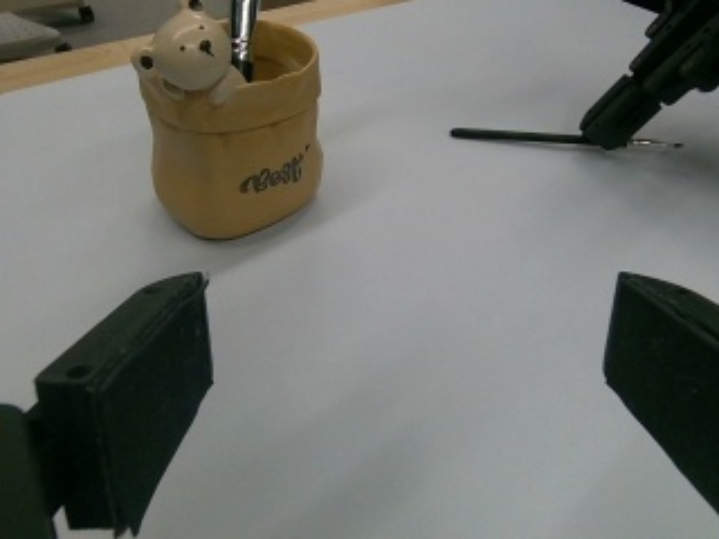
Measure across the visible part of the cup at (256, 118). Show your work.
Actual span ≈ 7.2 cm
Endpoints: (150, 121), (317, 117)
Span in pixels = √((317 - 150)² + (121 - 117)²) = 167 px
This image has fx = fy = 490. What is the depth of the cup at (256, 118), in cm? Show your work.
Depth = focal length · actual span / span in pixels = 490 · 7.2 / 167 = 21.1 cm
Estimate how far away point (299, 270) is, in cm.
23.2
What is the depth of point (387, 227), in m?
0.256
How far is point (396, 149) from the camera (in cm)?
30.7
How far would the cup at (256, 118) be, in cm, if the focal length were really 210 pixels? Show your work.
Depth = focal length · actual span / span in pixels = 210 · 7.2 / 167 = 9.1 cm
